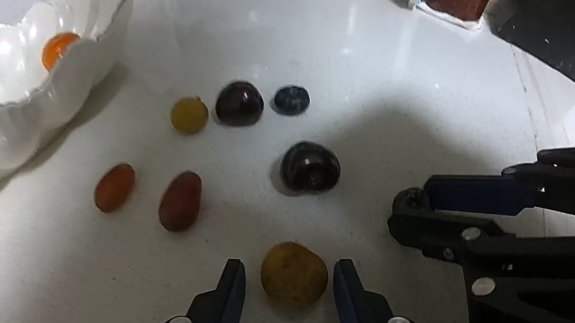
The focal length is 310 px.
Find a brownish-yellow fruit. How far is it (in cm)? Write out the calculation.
Position in the image: (293, 272)
Opposite edges: (265, 257), (321, 295)
Apparent span = √((321 − 265)² + (295 − 257)²) = 68 px
Actual span ≈ 2.6 cm
Depth = focal length × actual span / apparent span = 310 × 2.6 / 68 = 11.9 cm
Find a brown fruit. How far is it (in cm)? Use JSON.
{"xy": [180, 204], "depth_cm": 13.6}
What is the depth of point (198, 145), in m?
0.174
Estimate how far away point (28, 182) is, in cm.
15.5
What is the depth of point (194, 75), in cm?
21.9
